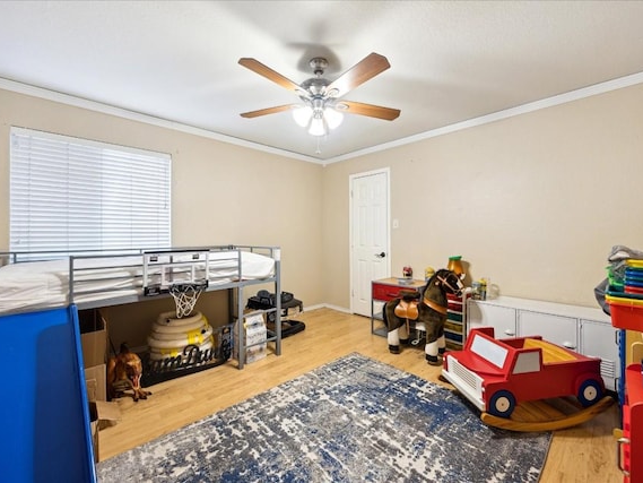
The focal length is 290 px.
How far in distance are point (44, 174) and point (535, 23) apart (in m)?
3.83

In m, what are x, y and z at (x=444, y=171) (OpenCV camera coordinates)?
(1.48, -0.84, 3.43)

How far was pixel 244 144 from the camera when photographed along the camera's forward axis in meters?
3.80

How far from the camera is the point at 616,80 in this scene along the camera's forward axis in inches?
91.5

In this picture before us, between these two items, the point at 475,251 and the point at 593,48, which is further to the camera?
the point at 475,251

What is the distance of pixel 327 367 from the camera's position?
104 inches

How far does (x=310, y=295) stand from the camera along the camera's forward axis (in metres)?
4.63

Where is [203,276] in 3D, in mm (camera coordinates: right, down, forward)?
(-1025, 305, 2497)

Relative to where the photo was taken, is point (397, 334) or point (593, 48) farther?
point (397, 334)

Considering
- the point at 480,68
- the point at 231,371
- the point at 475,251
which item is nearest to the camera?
the point at 480,68

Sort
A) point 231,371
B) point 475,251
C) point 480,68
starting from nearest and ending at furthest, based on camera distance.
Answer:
point 480,68 < point 231,371 < point 475,251

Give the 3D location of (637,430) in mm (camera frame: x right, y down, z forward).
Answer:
(1120, 668, 1009)

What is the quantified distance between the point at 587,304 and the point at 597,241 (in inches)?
22.2

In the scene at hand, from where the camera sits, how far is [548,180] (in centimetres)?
270

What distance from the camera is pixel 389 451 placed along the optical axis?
1613 millimetres

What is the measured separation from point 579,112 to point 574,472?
8.99 ft

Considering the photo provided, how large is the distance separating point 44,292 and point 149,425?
1.09m

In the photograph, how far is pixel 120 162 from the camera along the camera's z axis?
2.88m

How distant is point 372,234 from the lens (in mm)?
4182

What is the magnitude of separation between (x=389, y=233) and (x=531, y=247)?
5.35ft

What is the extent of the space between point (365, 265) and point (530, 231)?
208cm

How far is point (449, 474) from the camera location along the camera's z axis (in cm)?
145
